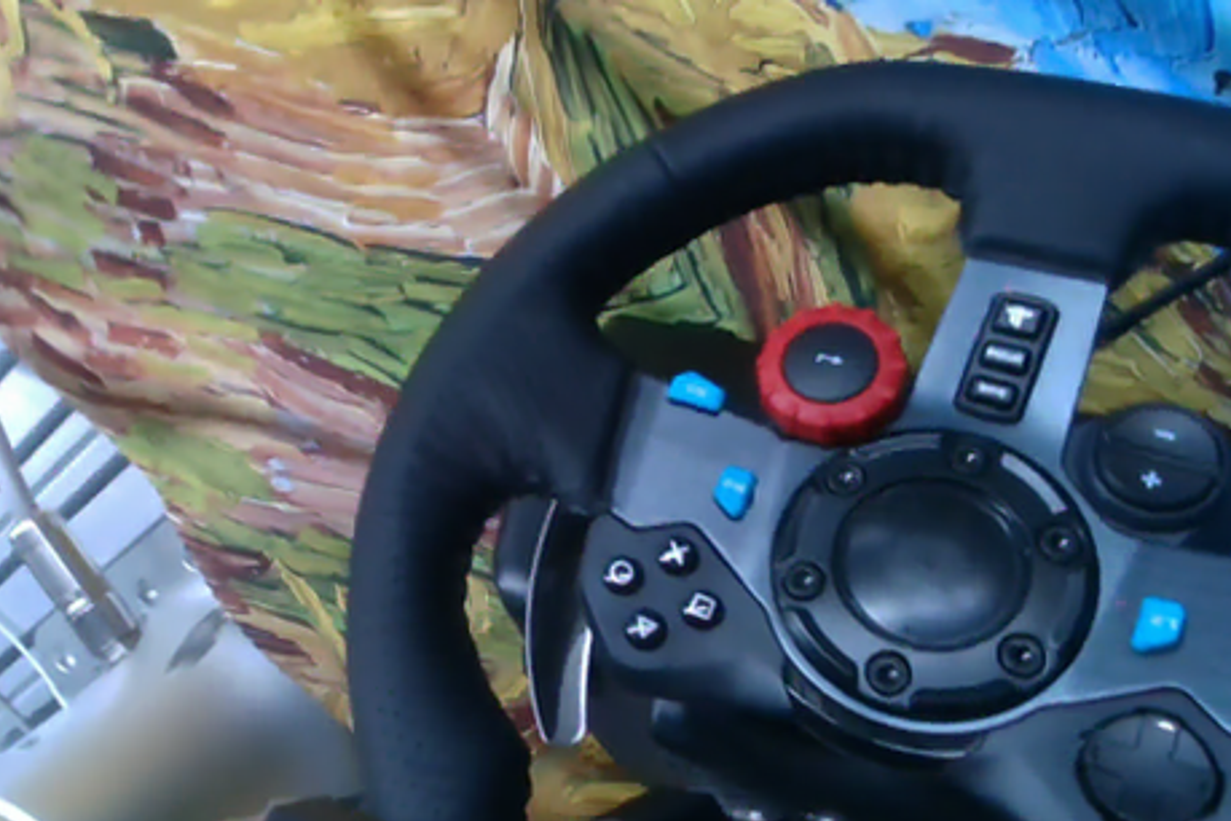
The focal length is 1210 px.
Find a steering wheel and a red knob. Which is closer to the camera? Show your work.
Steering wheel: at (990, 631), depth ≈ 26.1 cm
Red knob: at (830, 366), depth ≈ 28.9 cm
Depths: 26.1 < 28.9
Closer to the camera: steering wheel
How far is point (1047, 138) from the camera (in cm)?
29.0
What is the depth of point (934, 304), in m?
0.400
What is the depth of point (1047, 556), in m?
0.262
